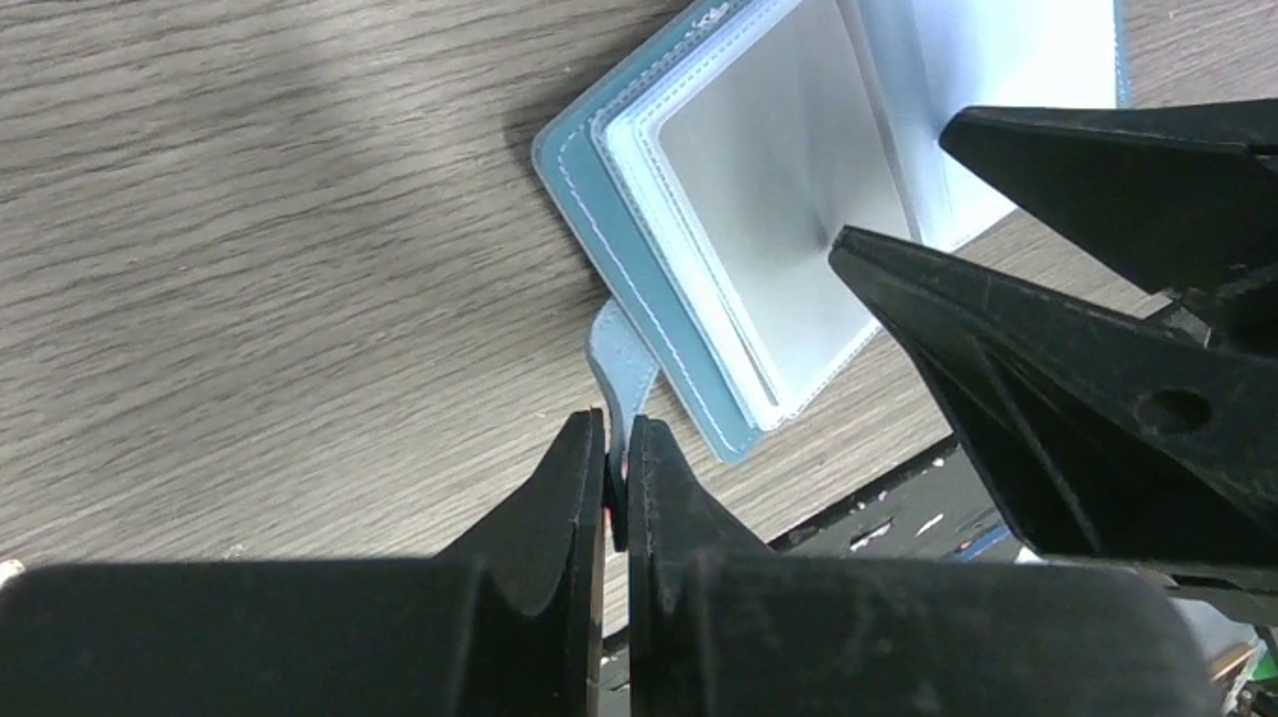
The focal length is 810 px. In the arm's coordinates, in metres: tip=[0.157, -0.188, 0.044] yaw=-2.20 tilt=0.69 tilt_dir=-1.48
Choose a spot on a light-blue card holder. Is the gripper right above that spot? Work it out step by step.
Light-blue card holder: at (921, 4)
Going straight down, the gripper lands at: (529, 357)
Gap right in the image: about 0.088 m
Gap up in the image: about 0.070 m
Image right, in the arm's axes = (cos(yaw), sin(yaw)) = (cos(-2.20), sin(-2.20)) = (-0.589, -0.808)
Image up, in the arm's axes = (-sin(yaw), cos(yaw)) = (0.808, -0.589)
Move = gap right * image right + gap up * image up = 0.088 * (-0.589, -0.808) + 0.070 * (0.808, -0.589) = (0.005, -0.112) m
Target = tip + move = (0.157, -0.188) + (0.005, -0.112) = (0.162, -0.300) m
Distance to move = sqrt(0.005^2 + (-0.112)^2) = 0.112 m
Lined up (within 0.02 m)? 0.112 >= 0.02, so no
